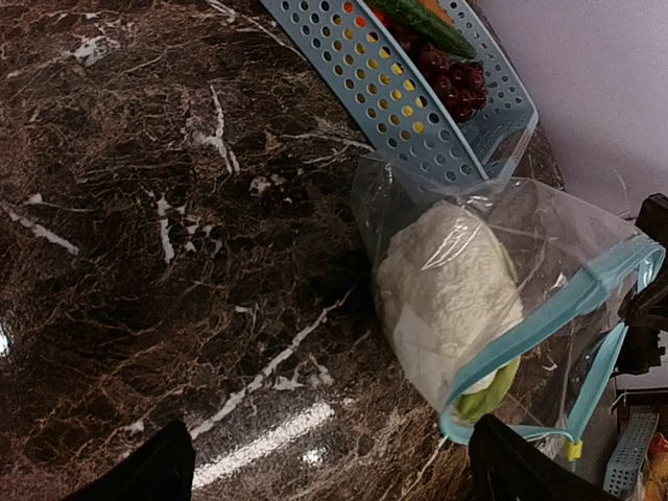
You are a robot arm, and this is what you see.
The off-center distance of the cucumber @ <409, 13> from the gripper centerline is 0.065 meters right.
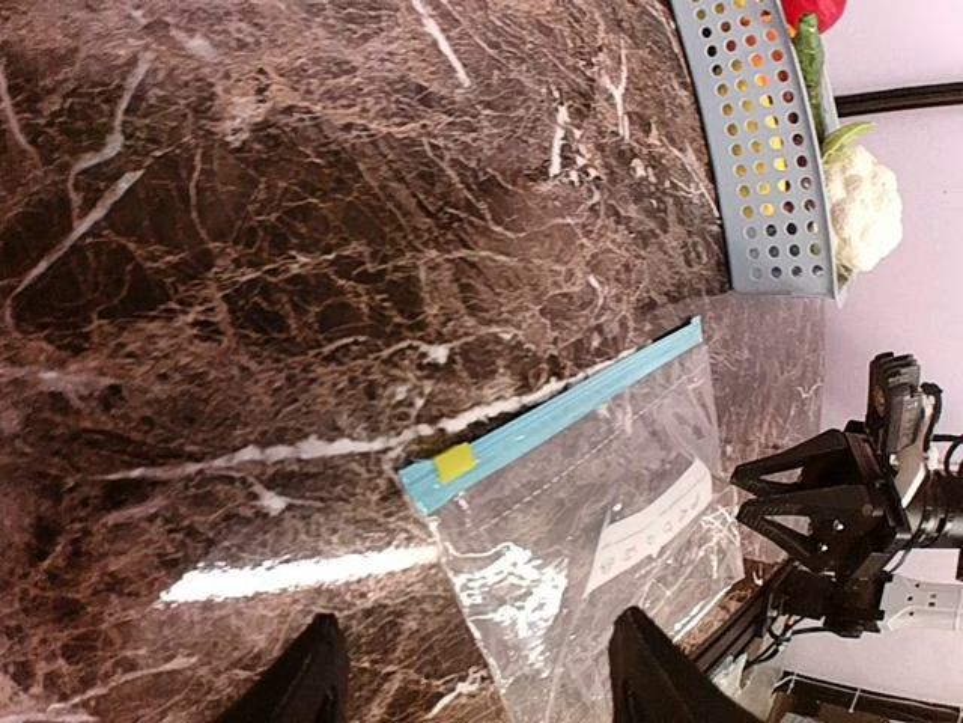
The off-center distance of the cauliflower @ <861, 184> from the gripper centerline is 0.321 meters right.
